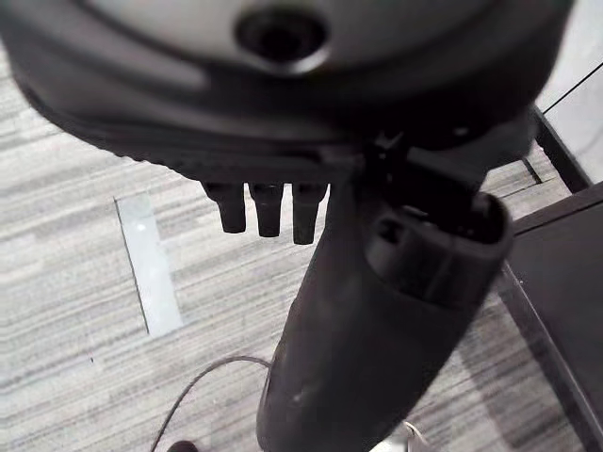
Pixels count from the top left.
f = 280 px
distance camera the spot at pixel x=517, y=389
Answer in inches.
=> It's roughly 24.5 inches from the lens.
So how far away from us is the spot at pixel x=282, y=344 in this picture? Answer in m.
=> Close to 0.110 metres.
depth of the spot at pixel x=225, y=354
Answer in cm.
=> Maybe 54.0 centimetres.
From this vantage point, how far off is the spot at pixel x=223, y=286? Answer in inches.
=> Looks like 22.8 inches.
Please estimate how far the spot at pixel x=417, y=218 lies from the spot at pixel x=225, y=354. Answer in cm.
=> About 55.9 centimetres.
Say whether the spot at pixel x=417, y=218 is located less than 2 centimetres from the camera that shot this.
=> No
